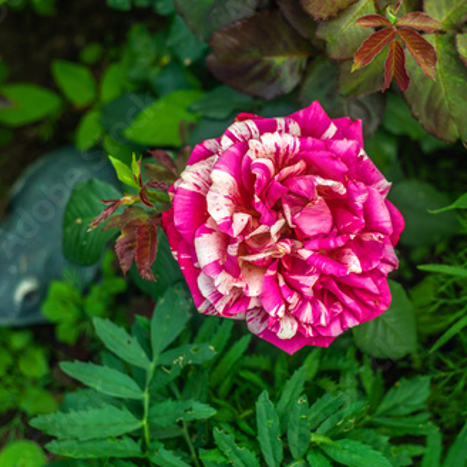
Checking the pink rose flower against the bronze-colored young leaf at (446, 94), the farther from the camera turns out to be the bronze-colored young leaf.
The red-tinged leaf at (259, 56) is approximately four centimetres in width.
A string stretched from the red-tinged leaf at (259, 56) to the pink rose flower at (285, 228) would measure ten centimetres.
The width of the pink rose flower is eight centimetres.
